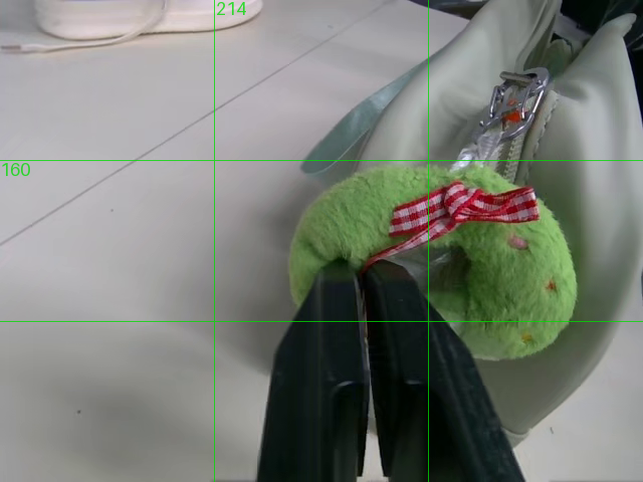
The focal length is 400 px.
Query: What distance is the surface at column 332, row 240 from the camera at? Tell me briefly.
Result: 9 centimetres from the camera.
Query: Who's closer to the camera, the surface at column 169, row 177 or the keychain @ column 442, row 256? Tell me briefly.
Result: The keychain @ column 442, row 256, by the look of it.
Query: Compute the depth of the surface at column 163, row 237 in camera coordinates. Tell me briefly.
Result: Approximately 25 centimetres.
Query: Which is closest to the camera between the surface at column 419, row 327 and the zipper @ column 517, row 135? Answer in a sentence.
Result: The nearer one is the surface at column 419, row 327.
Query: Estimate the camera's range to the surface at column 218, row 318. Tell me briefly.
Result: About 21 centimetres.
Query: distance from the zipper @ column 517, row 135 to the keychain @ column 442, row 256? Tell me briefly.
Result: 4 centimetres or so.
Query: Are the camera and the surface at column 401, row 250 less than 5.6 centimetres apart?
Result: No.
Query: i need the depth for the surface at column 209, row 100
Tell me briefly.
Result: 37 centimetres or so.
